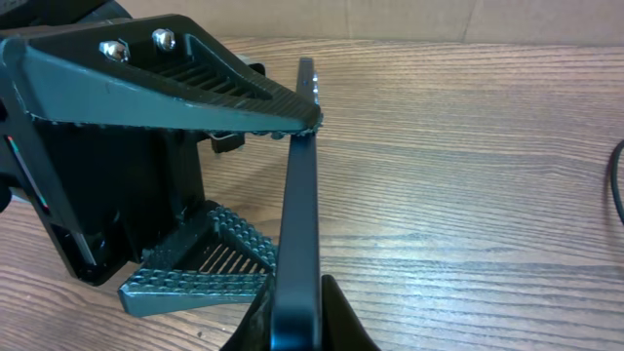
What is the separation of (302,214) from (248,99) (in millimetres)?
37

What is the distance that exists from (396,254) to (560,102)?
24.6cm

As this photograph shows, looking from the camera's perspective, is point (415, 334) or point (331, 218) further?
point (331, 218)

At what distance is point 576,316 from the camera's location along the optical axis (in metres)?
0.253

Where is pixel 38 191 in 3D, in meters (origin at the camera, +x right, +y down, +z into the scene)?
(-0.091, 0.006, 0.105)

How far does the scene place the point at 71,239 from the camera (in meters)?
0.132

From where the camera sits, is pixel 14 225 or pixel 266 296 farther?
pixel 14 225

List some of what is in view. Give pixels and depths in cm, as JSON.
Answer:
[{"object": "cardboard wall", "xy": [410, 17], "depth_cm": 38.7}, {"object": "phone", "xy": [297, 223], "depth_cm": 7.0}]

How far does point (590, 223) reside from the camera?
0.281 metres

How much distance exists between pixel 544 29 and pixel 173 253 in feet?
1.476

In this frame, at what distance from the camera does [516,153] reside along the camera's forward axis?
322mm

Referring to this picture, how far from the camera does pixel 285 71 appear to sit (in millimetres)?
426

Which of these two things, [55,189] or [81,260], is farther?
[81,260]

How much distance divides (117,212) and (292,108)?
91mm

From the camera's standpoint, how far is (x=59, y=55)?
0.246 ft

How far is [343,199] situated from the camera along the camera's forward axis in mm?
332

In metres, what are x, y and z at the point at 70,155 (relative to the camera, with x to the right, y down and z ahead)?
(-0.077, -0.006, 0.101)

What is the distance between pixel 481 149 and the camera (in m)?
0.330
